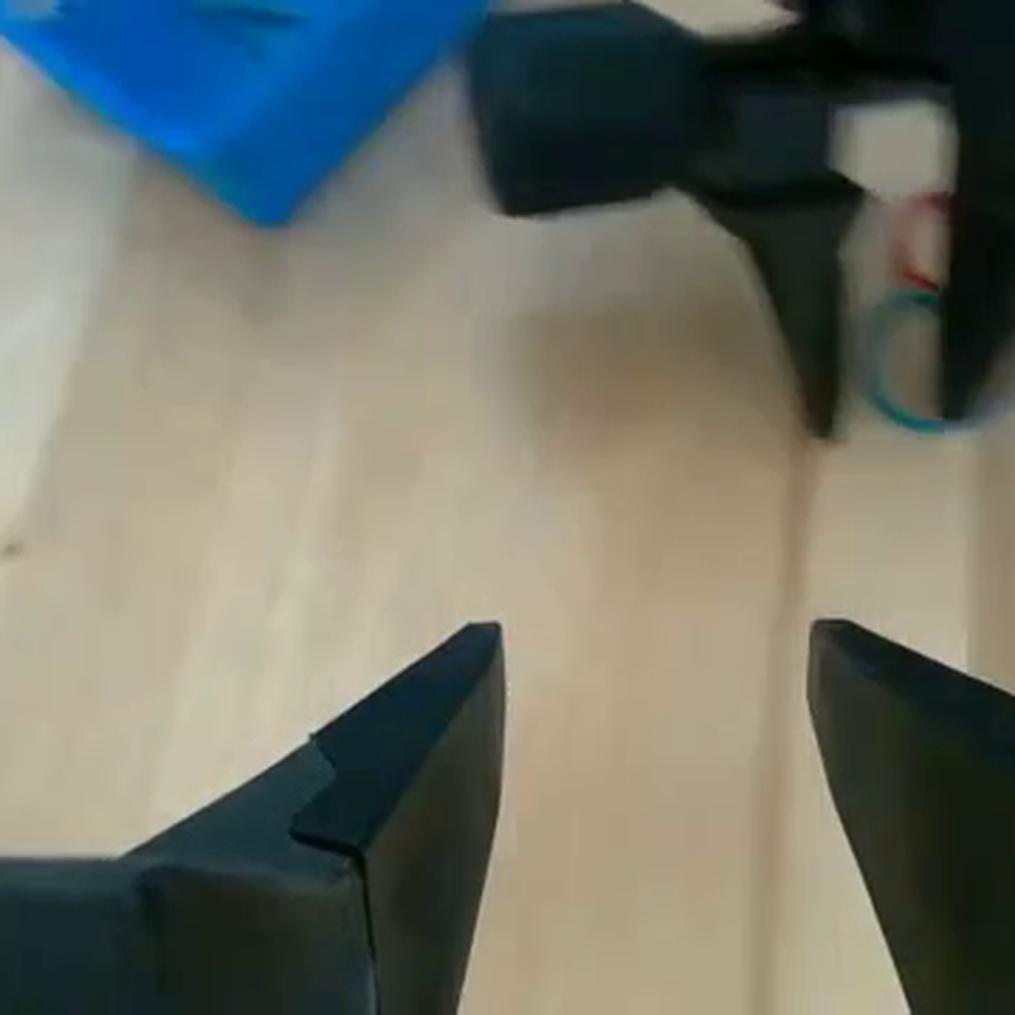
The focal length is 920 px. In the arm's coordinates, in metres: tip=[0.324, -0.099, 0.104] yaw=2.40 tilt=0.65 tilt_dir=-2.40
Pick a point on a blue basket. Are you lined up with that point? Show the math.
Blue basket: at (283, 102)
Going straight down, the gripper lands at: (582, 737)
Gap right in the image ≈ -0.069 m
Gap up in the image ≈ 0.133 m
Image right, in the arm's axes = (cos(yaw), sin(yaw)) = (cos(2.40), sin(2.40)) = (-0.737, 0.675)
Image up, in the arm's axes = (-sin(yaw), cos(yaw)) = (-0.675, -0.737)
Move = gap right × image right + gap up × image up = -0.069 × (-0.737, 0.675) + 0.133 × (-0.675, -0.737) = (-0.039, -0.145) m
Goal = tip + move = (0.324, -0.099) + (-0.039, -0.145) = (0.285, -0.244) m
Length of the move = √((-0.039)² + (-0.145)²) = 0.150 m
Lined up (within 0.02 m)? 0.150 ≥ 0.02, so no
